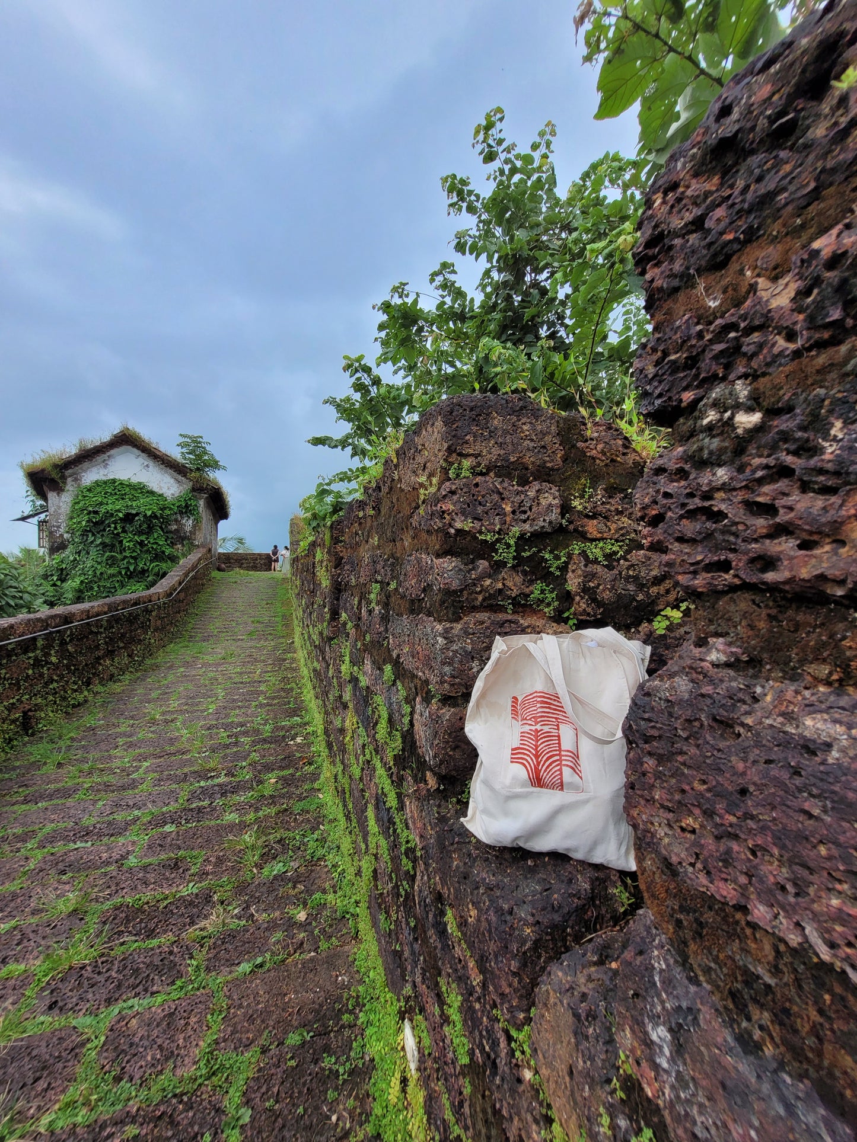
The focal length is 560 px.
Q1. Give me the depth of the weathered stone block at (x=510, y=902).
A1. 944 mm

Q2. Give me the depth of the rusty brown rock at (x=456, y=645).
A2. 1082 mm

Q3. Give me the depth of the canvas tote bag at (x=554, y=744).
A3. 968 mm

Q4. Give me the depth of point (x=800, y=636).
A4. 797 mm

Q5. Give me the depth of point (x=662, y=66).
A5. 905 mm

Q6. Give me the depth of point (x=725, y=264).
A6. 832 mm

